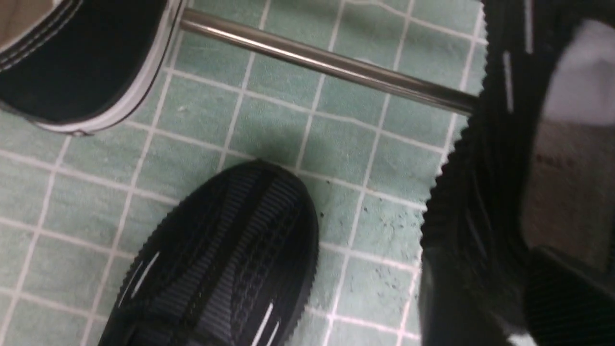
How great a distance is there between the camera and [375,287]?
28.2 centimetres

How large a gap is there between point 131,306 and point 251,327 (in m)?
0.063

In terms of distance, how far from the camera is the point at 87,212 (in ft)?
0.918

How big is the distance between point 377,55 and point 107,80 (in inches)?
7.39

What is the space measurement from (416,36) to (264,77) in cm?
10.8

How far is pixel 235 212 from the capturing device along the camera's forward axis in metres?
0.239

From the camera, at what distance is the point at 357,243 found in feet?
0.933

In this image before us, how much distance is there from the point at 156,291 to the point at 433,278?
0.549 ft

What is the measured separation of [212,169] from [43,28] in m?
0.156

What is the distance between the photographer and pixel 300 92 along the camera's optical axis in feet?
0.962

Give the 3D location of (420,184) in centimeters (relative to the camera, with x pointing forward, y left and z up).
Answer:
(28.9, -7.4, -0.5)

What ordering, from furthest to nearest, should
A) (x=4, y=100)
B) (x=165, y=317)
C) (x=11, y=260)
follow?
(x=11, y=260) → (x=165, y=317) → (x=4, y=100)

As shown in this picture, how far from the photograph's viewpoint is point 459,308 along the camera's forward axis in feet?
0.292

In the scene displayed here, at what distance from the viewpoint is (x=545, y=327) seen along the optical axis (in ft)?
0.333

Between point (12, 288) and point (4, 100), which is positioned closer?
point (4, 100)

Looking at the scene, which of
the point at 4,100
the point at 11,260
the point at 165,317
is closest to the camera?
the point at 4,100

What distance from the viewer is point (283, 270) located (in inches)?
9.62

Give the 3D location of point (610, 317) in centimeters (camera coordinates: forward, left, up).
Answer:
(8.3, -5.8, -2.7)

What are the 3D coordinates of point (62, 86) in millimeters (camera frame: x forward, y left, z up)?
(153, 86, 32)

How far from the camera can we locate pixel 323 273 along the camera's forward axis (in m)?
0.280

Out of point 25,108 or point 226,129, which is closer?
point 25,108

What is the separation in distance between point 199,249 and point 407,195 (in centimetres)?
13.8
